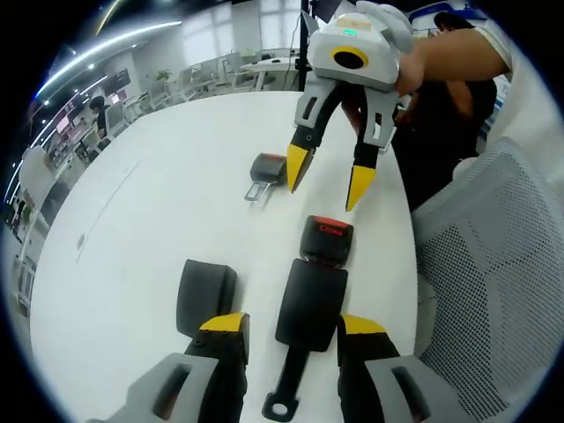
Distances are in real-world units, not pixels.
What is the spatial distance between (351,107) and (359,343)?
0.22 meters

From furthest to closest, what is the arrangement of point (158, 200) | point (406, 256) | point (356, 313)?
point (158, 200) → point (406, 256) → point (356, 313)

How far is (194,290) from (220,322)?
7.1 cm

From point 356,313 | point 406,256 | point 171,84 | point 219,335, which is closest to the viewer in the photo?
point 219,335

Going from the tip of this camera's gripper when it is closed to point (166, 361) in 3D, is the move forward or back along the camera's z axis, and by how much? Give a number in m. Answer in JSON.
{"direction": "back", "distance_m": 0.071}

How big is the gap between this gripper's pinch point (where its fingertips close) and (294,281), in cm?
3.4

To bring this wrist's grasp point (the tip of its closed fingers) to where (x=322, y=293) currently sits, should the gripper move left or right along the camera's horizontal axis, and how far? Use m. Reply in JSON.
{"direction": "right", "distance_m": 0.023}

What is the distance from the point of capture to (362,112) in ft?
0.51

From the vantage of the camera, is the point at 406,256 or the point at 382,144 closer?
the point at 382,144

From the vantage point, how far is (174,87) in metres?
1.96

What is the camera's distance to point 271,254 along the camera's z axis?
0.624ft

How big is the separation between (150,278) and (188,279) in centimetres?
7.4

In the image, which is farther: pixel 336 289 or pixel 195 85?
pixel 195 85

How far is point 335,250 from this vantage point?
171 millimetres

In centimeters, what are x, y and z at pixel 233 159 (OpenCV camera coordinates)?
(-9.1, -10.5, 28.3)

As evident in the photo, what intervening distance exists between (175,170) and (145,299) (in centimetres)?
21.9

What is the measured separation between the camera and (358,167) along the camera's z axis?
0.16m

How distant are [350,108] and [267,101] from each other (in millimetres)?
380

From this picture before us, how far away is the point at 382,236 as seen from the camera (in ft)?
0.66

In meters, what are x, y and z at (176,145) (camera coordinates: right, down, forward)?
(-0.245, -0.169, 0.327)

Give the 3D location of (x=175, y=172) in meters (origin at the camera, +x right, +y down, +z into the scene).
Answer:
(-0.196, -0.089, 0.272)

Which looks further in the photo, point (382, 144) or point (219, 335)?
point (382, 144)

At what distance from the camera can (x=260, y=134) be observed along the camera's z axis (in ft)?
1.07

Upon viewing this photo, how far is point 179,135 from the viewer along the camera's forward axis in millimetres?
356

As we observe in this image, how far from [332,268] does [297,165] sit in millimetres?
106

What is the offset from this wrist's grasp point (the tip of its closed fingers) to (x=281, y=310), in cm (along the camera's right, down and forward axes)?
(-1.0, 1.2, 2.5)

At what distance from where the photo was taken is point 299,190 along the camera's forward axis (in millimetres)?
240
